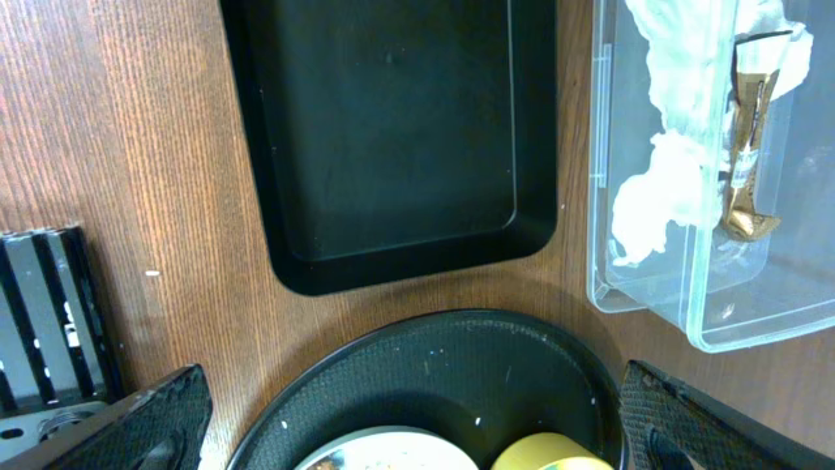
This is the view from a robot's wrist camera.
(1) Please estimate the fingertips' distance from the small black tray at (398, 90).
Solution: It's 22.6 cm.
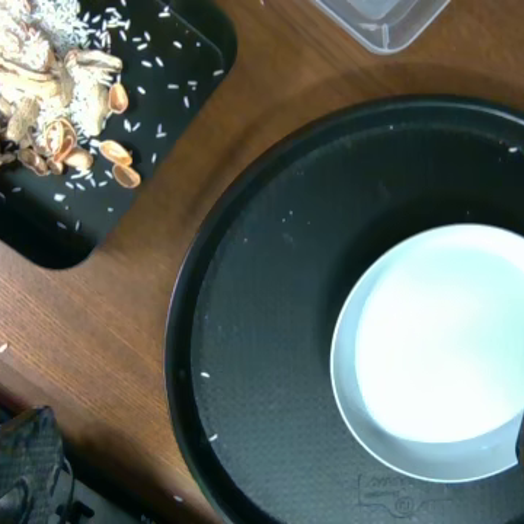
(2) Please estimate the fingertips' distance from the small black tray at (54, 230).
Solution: It's 27.8 cm.
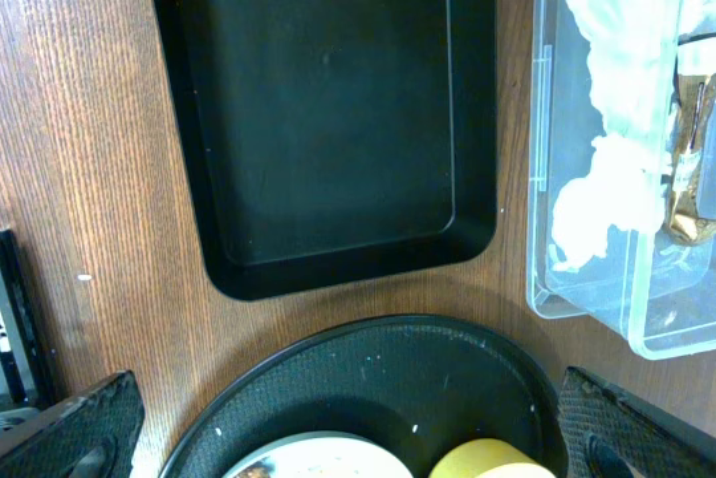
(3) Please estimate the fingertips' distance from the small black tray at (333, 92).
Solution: It's 22.5 cm.
